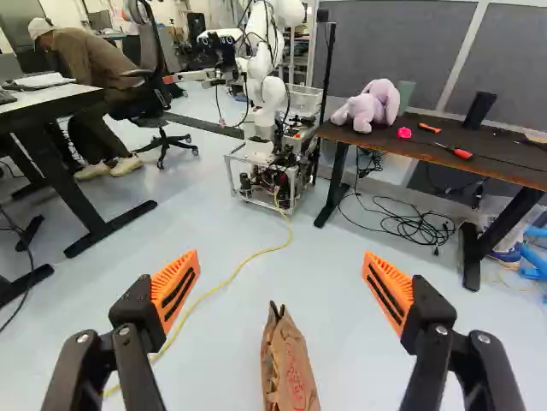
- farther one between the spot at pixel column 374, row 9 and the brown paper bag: The spot at pixel column 374, row 9.
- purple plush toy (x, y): column 369, row 105
